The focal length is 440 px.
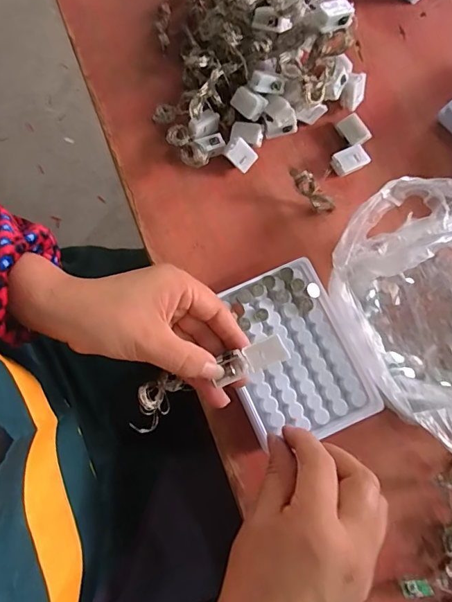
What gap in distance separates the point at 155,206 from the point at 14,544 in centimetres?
26.8

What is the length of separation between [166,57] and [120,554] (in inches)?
18.45

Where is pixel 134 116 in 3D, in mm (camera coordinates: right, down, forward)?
(-86, -170, 378)

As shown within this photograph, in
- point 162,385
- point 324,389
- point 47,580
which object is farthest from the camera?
point 324,389

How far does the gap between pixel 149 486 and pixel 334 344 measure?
24.0cm

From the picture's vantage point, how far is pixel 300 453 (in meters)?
0.304

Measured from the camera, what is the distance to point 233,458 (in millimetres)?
366

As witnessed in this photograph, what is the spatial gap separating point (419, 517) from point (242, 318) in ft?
0.684

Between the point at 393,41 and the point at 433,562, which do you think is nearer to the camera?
the point at 433,562

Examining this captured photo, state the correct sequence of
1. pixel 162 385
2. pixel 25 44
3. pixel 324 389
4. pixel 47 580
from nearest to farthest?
pixel 47 580 < pixel 162 385 < pixel 324 389 < pixel 25 44

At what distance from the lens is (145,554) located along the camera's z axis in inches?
17.01

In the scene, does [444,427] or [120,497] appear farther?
[120,497]

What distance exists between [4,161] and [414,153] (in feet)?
2.663

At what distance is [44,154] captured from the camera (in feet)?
2.896

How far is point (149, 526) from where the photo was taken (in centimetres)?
44.1

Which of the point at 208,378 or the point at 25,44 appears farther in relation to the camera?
the point at 25,44

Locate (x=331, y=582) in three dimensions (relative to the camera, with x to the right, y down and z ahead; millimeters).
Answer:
(52, 153, 268)

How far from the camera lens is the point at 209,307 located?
302 mm

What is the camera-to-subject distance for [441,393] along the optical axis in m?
0.381

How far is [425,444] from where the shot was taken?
39.6 cm

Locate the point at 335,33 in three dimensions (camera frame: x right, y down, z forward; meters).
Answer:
(0.084, -0.222, 0.368)

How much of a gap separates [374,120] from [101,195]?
0.629 m

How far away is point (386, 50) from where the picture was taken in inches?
16.99
